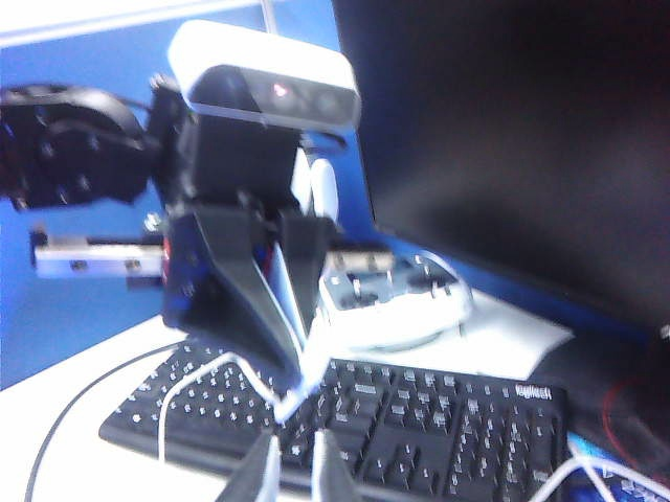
Compute the distance along the gripper's forward axis from the finger tips to the black keyboard at pixel 424,434. (in inches) Leave out the unit.
7.9

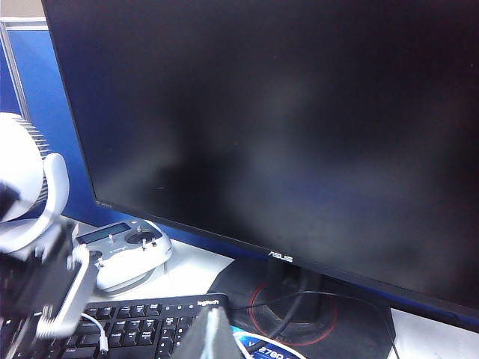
Compute the distance along the gripper's forward axis from the finger tips to the black keyboard at pixel 144,328. (in inches) Leave out the unit.
8.0

